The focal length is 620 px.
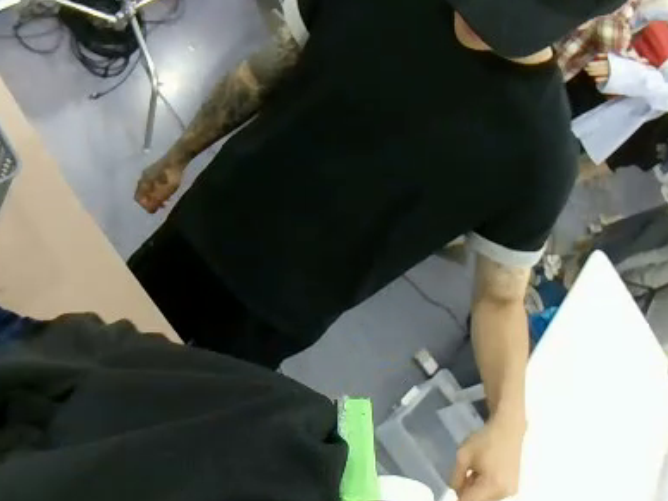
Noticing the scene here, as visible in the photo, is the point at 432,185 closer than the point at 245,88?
Yes

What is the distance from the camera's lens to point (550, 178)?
0.756 metres

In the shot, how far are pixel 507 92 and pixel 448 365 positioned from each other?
6.361 ft

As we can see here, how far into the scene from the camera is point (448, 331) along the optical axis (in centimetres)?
263.7

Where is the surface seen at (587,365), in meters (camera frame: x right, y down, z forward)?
(0.674, 0.297, 1.551)

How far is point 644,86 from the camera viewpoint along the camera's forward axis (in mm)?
1887

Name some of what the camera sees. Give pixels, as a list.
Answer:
- black garment (142, 434)

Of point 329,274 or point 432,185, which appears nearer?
point 432,185

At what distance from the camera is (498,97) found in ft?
2.325

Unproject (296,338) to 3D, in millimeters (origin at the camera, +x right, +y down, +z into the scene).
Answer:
(-62, 145, 1034)

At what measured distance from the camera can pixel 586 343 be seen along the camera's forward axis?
5.216ft

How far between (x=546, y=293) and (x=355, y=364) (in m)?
1.267

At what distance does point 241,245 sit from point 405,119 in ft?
1.135

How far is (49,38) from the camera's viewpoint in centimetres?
208.8

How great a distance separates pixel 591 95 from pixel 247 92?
164.1 cm

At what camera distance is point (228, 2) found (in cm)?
275.1

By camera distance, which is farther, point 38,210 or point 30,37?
point 30,37

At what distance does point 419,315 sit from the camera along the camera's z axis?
257.4cm
